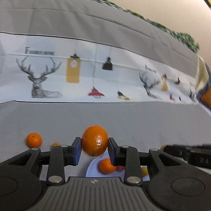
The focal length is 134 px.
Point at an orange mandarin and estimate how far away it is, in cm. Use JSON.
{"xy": [94, 140], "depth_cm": 14.3}
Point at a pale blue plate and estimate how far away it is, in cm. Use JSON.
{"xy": [93, 169], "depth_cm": 27.1}
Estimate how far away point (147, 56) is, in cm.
68.8
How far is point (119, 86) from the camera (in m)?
0.676
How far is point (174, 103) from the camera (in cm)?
79.6
